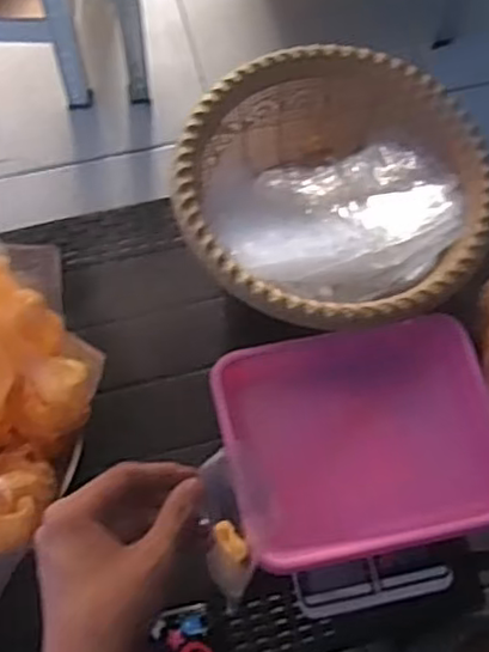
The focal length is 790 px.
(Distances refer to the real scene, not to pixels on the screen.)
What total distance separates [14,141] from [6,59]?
0.185 metres

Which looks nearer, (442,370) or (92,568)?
(92,568)

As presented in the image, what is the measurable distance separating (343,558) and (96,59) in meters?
1.115

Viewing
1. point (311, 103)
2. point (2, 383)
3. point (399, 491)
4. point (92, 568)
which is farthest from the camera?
point (311, 103)

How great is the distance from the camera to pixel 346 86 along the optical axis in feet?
2.482

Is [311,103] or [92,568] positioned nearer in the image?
[92,568]

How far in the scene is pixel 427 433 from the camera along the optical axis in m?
0.704

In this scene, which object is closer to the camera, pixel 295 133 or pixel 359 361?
pixel 359 361

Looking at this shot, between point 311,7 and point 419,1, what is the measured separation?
0.206 m

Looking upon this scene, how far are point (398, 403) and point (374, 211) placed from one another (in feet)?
0.584

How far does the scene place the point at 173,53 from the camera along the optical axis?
4.901 feet

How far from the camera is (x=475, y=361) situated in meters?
0.697

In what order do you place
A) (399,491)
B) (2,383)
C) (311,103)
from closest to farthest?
(2,383), (399,491), (311,103)

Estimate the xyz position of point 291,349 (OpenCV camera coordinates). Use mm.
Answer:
(40, 19, 694)

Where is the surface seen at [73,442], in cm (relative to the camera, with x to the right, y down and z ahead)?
(-14.5, 9.6, 65.9)

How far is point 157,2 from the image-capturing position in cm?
154.0

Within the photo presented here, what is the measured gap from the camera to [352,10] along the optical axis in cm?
153.1

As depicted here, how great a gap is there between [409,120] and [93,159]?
76.7 cm

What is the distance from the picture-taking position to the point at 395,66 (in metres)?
0.731

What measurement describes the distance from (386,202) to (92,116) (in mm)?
819

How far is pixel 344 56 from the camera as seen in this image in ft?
2.406

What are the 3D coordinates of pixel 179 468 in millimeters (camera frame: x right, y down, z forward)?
(-41, 87, 494)

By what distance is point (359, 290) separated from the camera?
712 mm
